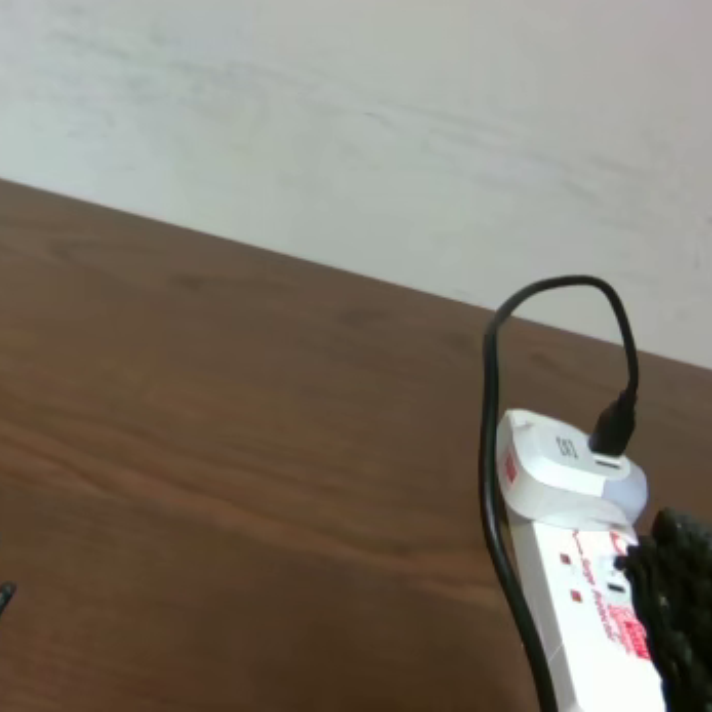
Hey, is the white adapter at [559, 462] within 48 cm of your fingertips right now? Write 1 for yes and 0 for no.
1

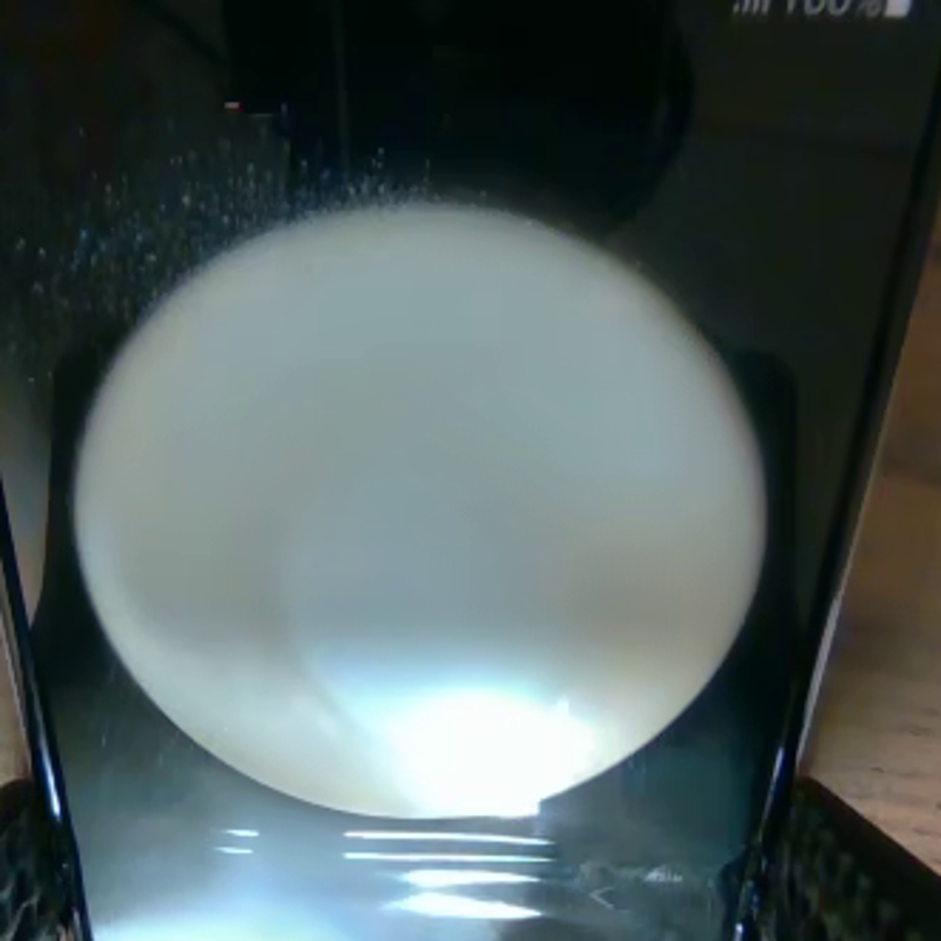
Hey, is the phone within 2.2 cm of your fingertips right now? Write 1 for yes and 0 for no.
0

